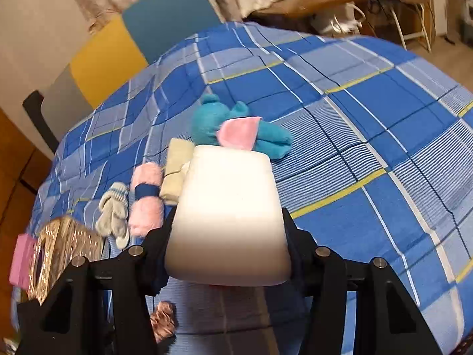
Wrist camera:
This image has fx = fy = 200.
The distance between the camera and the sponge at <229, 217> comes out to 9 cm.
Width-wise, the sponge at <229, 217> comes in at 5 cm.
